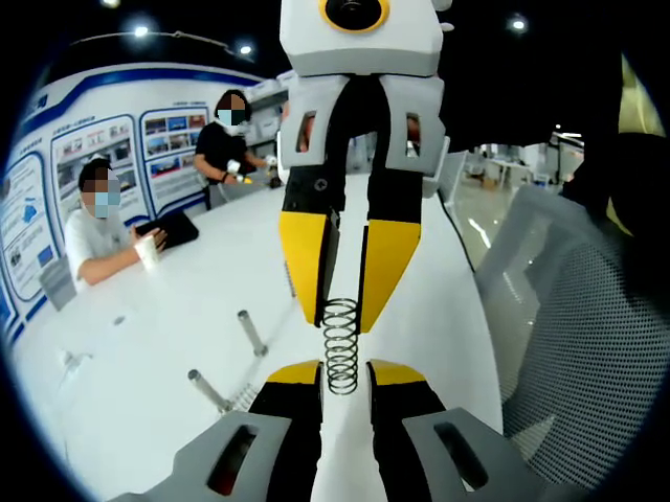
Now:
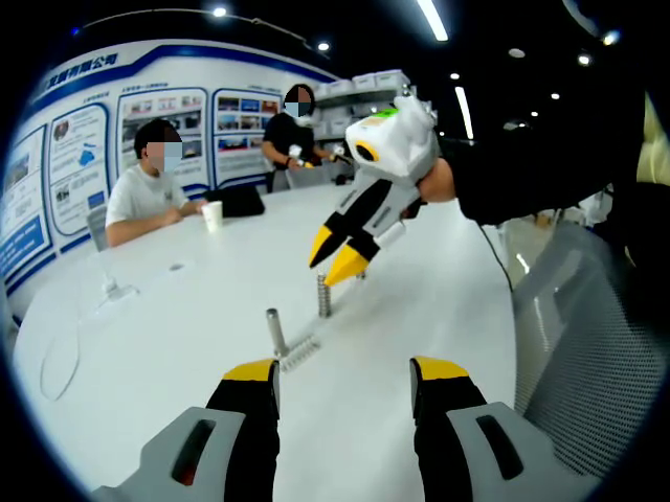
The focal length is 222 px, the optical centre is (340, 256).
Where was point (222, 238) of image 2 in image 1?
[160, 277]
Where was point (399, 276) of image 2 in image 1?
[341, 284]
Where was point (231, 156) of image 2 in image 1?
[166, 180]
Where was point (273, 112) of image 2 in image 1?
[201, 126]
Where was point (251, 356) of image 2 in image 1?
[198, 415]
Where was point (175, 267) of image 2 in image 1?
[118, 320]
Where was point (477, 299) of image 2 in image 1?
[436, 293]
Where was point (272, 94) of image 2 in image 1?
[198, 107]
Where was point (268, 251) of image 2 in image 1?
[201, 283]
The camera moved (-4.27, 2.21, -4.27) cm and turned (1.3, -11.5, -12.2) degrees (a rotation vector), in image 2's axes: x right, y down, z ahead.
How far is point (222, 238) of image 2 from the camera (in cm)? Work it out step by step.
Same point in image 1: (160, 277)
Lens distortion: too large to triangulate
Depth by eye ≈ 54.8 cm
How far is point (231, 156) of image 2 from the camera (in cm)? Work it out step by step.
Same point in image 1: (166, 180)
Lens distortion: too large to triangulate
Depth by eye ≈ 201.7 cm
